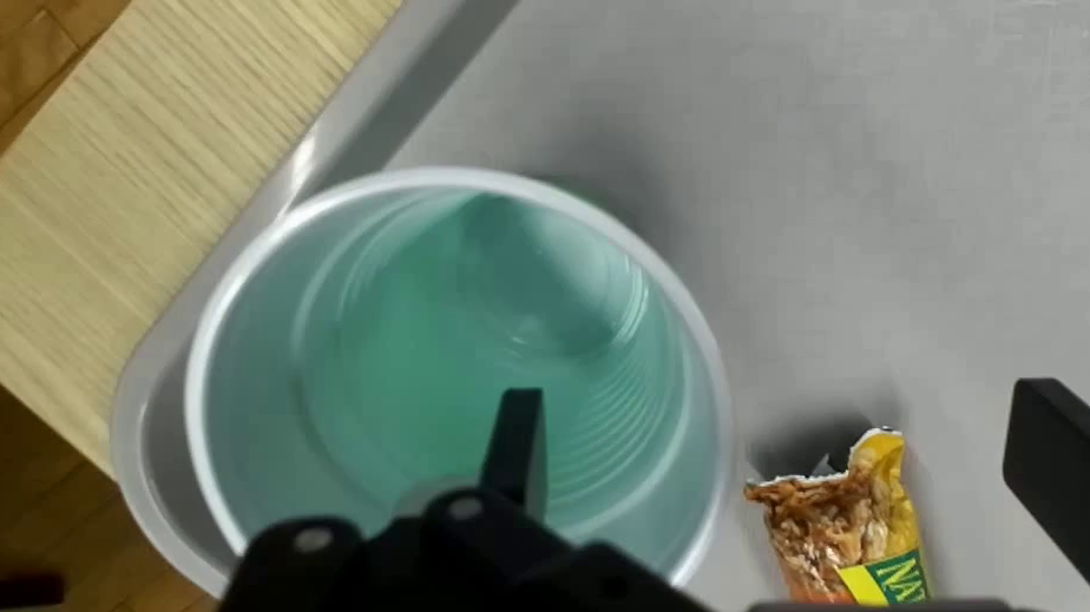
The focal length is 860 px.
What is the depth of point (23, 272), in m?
0.267
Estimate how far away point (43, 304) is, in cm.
27.0
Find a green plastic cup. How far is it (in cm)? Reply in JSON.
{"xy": [447, 284], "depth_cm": 25.0}
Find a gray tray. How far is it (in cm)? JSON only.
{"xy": [962, 127], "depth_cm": 24.2}
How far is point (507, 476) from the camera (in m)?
0.125
